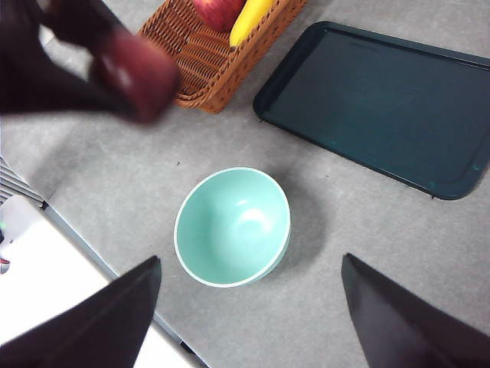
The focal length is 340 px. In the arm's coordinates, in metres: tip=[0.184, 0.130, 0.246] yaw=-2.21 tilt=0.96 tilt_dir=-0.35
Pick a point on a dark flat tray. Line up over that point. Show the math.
Dark flat tray: pixel (379, 107)
Going straight down, the gripper lands at: (345, 338)
Offset right in the image: about 0.070 m
Offset up in the image: about 0.233 m
Image right, in the arm's axes = (cos(yaw), sin(yaw)) = (cos(-2.21), sin(-2.21)) = (-0.597, -0.803)
Image up, in the arm's axes = (-sin(yaw), cos(yaw)) = (0.803, -0.597)
Move = offset right * image right + offset up * image up = 0.070 * (-0.597, -0.803) + 0.233 * (0.803, -0.597) = (0.145, -0.195) m
New position = tip + move = (0.184, 0.130) + (0.145, -0.195) = (0.329, -0.065) m
Distance to move = sqrt(0.145^2 + (-0.195)^2) = 0.243 m
Lined up before moving (within 0.02 m)? 0.243 >= 0.02, so no
